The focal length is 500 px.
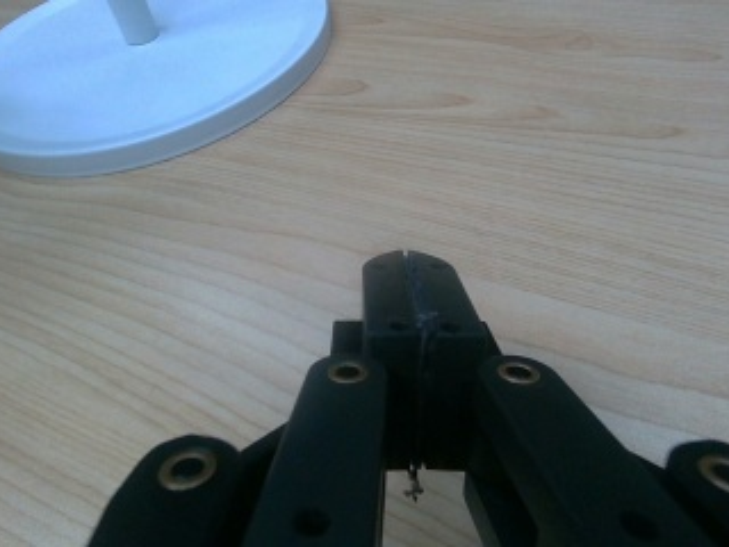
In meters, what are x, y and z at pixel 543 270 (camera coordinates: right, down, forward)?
(0.057, -0.001, 0.160)

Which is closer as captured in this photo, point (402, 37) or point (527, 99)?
point (527, 99)

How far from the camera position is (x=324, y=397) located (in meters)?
0.07

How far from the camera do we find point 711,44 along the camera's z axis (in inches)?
8.89

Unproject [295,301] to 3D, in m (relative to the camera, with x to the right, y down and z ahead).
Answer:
(-0.023, 0.009, 0.162)

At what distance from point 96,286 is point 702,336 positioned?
19.6cm

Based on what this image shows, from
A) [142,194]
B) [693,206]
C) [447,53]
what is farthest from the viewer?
[447,53]

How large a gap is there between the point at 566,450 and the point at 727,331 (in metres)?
0.12

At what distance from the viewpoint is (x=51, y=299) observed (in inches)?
6.84

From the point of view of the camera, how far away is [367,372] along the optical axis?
72mm

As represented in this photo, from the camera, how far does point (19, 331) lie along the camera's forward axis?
167 millimetres

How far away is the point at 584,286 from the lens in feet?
0.51

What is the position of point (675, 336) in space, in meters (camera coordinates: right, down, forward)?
(0.088, 0.018, 0.142)

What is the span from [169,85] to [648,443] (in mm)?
240

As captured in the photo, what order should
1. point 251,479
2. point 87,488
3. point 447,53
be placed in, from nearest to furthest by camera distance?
point 251,479 < point 87,488 < point 447,53

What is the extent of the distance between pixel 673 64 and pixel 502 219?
0.402ft

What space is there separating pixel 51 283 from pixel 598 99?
23.0 centimetres

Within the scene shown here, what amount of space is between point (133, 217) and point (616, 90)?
0.21 metres

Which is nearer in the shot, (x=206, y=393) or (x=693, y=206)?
(x=206, y=393)

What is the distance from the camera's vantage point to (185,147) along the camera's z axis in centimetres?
21.6

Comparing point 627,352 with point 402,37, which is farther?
point 402,37

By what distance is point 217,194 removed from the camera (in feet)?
0.65

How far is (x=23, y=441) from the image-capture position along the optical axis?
14.2 cm
